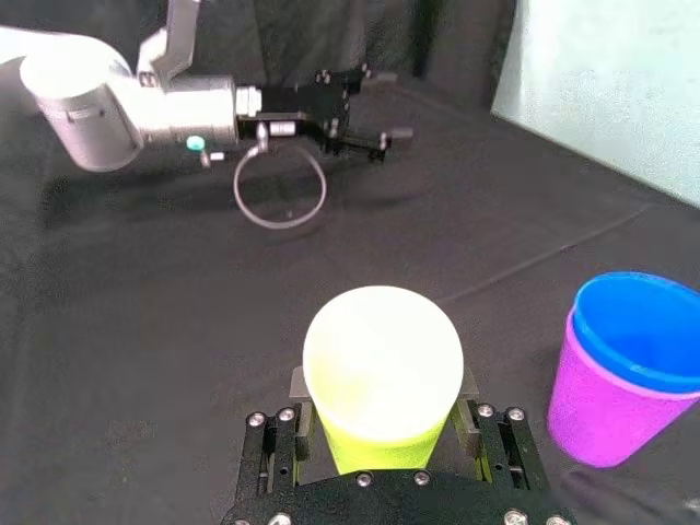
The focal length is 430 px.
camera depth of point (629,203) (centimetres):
43.0
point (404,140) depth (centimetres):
36.6
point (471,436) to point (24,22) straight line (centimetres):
78.5
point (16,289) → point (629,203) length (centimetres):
58.0
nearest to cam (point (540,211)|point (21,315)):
point (21,315)
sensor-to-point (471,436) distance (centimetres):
15.3
